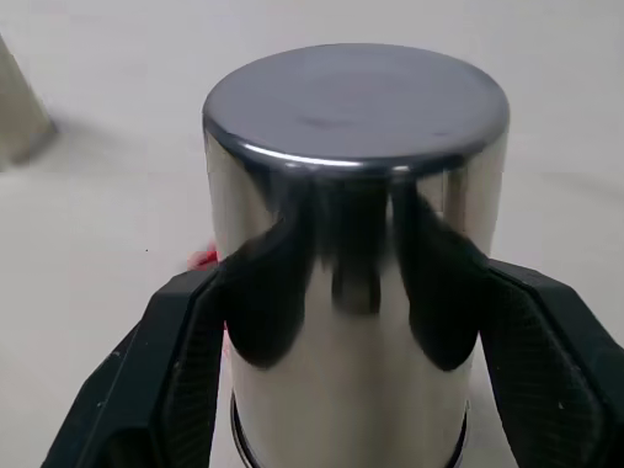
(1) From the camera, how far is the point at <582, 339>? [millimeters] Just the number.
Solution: 66
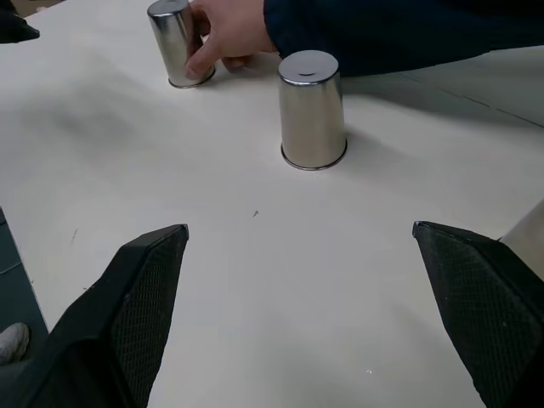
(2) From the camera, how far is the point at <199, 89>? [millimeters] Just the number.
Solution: 386
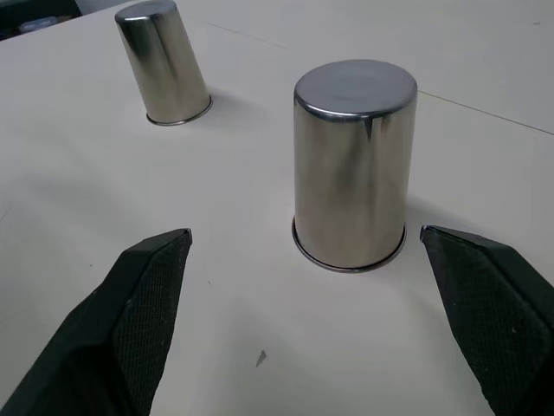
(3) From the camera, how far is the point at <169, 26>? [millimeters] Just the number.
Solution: 254
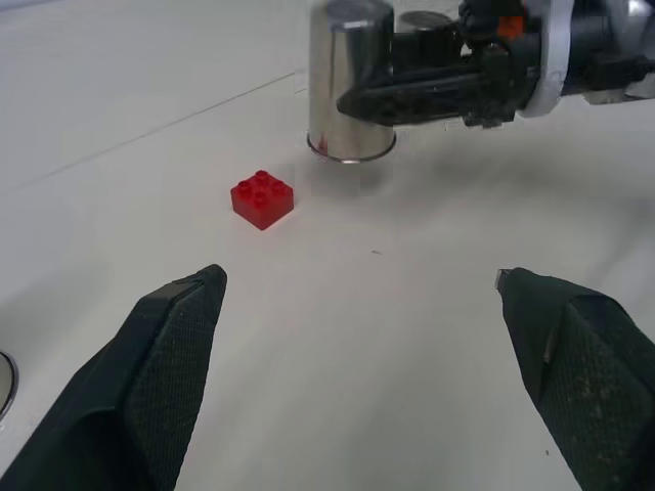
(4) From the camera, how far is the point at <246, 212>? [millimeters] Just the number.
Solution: 279
